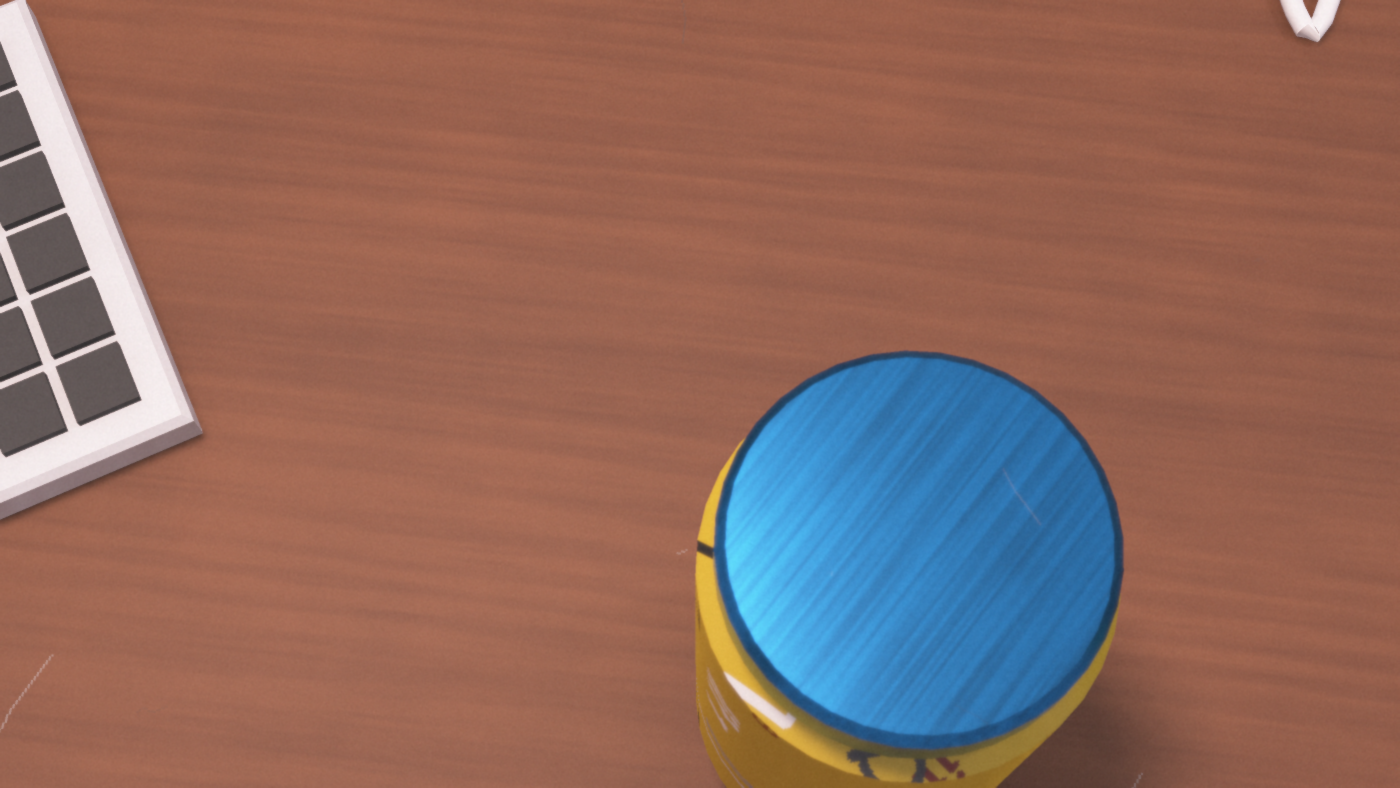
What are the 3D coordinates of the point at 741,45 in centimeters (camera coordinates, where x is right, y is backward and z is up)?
(1.1, -53.9, 9.4)

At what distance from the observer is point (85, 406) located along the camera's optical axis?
1.600ft

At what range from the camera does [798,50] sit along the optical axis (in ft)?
1.767

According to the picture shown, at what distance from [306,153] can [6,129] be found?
0.075 m

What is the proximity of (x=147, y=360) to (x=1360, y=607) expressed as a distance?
0.305 metres

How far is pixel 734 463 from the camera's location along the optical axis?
13.59 inches

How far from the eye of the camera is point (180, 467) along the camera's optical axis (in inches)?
19.71

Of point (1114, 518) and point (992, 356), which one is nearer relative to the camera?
point (1114, 518)

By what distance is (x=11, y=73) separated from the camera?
517 millimetres

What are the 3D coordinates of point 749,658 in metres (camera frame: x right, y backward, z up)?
(0.008, -0.337, -0.045)

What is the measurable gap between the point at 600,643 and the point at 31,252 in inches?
6.81

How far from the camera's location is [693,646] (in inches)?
19.14

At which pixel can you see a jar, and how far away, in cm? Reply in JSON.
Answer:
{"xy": [901, 580], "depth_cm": 33.7}

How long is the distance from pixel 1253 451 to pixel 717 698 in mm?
184

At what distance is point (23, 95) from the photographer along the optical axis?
0.518 m

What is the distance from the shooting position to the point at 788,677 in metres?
0.332

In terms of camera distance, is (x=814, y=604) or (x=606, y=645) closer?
(x=814, y=604)

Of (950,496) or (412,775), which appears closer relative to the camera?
(950,496)
